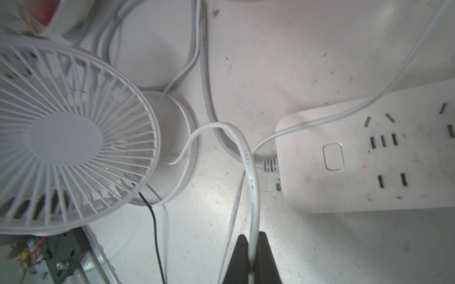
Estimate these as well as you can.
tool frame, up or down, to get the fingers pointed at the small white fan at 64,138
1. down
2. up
2.

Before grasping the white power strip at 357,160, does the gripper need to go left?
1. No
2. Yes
1.

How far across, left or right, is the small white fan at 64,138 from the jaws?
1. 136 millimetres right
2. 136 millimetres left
2.

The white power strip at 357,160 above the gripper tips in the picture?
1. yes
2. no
1.

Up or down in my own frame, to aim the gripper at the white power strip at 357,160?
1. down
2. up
2.

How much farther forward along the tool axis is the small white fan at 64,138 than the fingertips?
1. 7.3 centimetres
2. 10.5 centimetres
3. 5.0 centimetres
3.

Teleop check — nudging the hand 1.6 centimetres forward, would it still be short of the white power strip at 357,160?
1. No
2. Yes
2.

